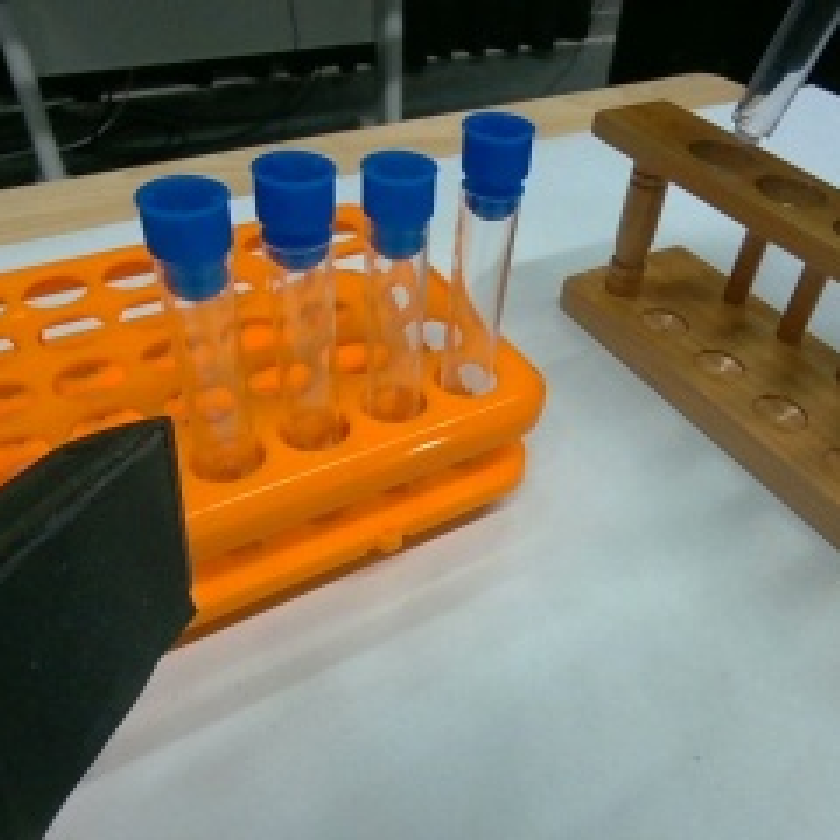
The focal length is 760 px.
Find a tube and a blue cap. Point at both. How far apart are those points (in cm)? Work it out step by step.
Tube: pixel (180, 201), depth ≈ 14.0 cm
Blue cap: pixel (397, 169), depth ≈ 15.9 cm
Gap across the image ≈ 4.0 cm
Depth gap = 15.9 − 14.0 = 1.9 cm
Total distance = √(gap across the image² + depth gap²) = √(4.0² + 1.9²) = 4.4 cm
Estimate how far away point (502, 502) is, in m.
0.244
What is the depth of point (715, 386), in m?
0.274
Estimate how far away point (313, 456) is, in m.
0.186
